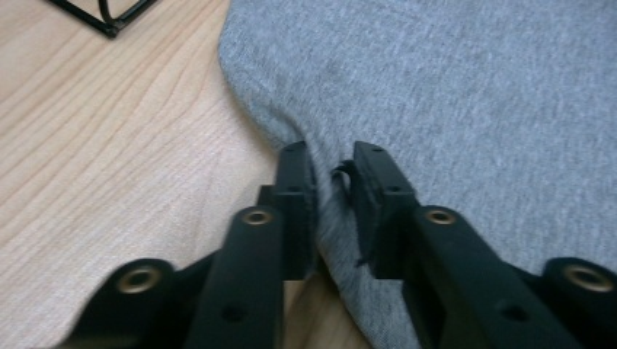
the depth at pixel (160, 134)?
approximately 116 millimetres
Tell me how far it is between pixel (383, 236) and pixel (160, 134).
approximately 88 millimetres
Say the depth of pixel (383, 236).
approximately 77 millimetres
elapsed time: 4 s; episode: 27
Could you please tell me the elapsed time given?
4 s
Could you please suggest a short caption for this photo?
Gripper at the edge of grey fabric
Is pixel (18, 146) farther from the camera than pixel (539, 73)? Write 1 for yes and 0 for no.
0
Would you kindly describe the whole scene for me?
A black robotic gripper is positioned at the edge of a grey cloth, with its jaws on either side of the fabric's edge. The cloth lies on a light wood-grain surface, and part of a black wire-like object is visible in the top left corner.
